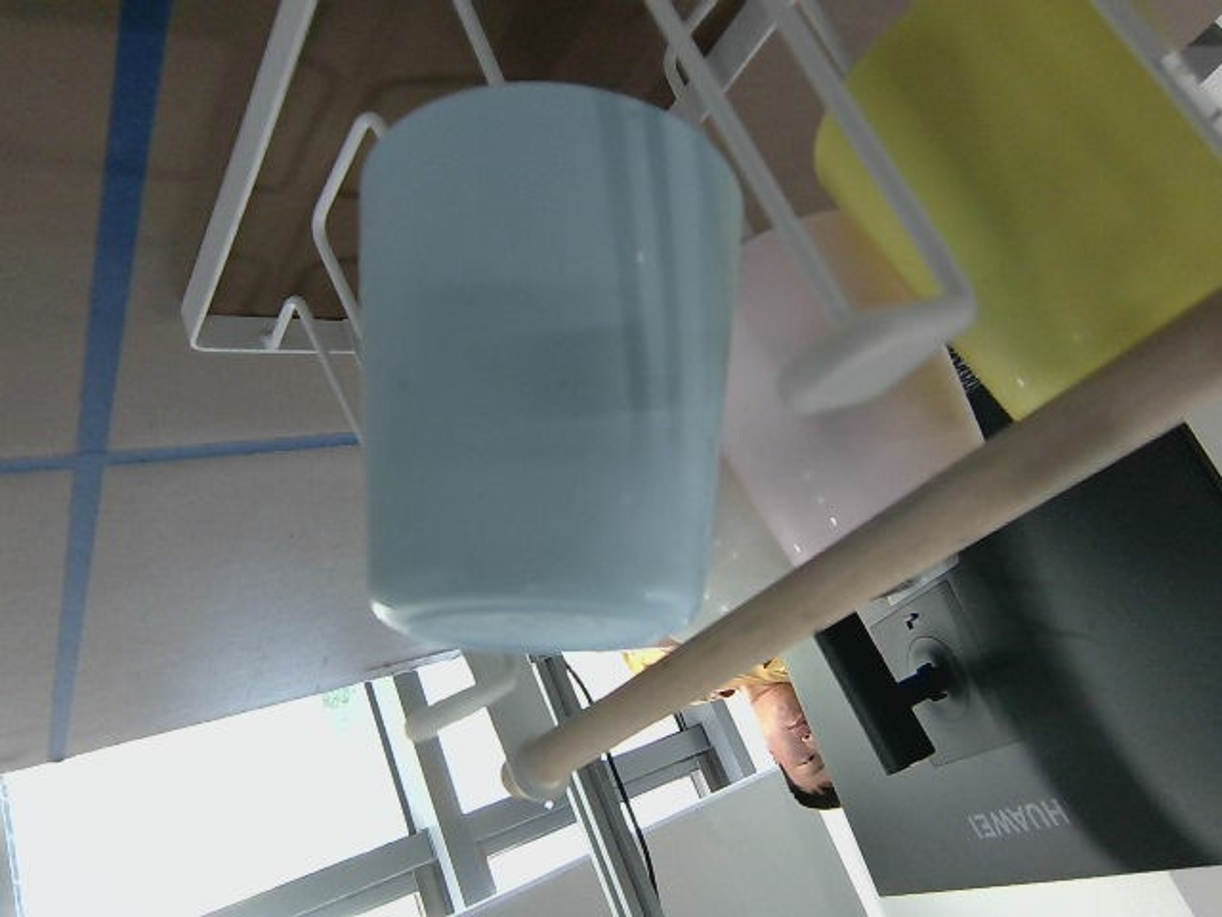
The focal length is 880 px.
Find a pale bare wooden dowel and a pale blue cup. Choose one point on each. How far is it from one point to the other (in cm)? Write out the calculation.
Pale bare wooden dowel: pixel (1148, 390), depth ≈ 12.8 cm
Pale blue cup: pixel (548, 224), depth ≈ 13.0 cm
Gap across the image ≈ 9.0 cm
Depth gap = 13.0 − 12.8 = 0.2 cm
Total distance = √(gap across the image² + depth gap²) = √(9.0² + 0.2²) = 9.0 cm
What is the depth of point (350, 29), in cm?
21.8
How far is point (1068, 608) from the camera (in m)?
0.563
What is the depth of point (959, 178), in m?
0.177
